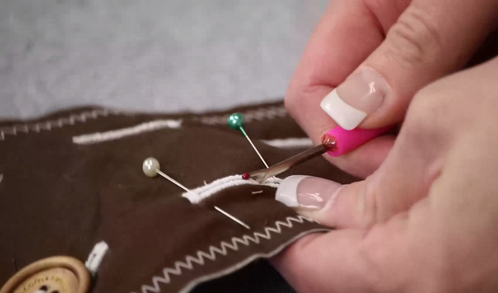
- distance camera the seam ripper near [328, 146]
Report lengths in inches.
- 6.1 inches.
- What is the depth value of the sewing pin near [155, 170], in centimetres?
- 15.4 centimetres.
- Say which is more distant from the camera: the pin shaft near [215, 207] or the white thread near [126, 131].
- The white thread.
